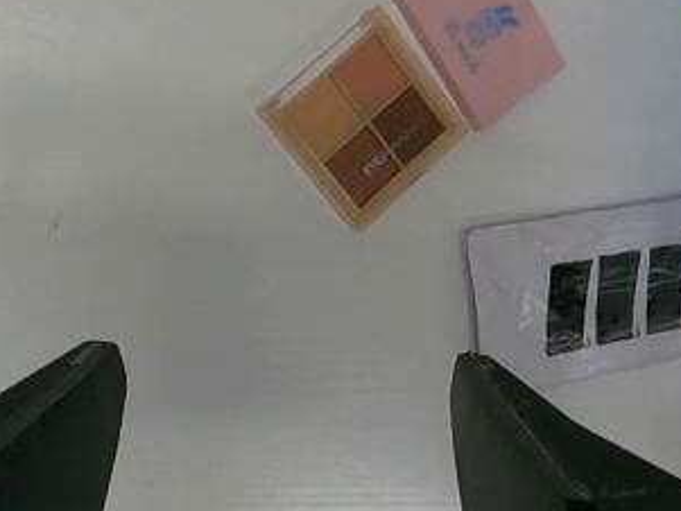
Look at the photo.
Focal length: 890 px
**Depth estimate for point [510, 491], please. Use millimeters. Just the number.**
103

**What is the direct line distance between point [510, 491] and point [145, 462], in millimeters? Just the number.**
283

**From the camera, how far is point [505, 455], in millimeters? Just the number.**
105

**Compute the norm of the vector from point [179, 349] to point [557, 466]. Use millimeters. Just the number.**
283

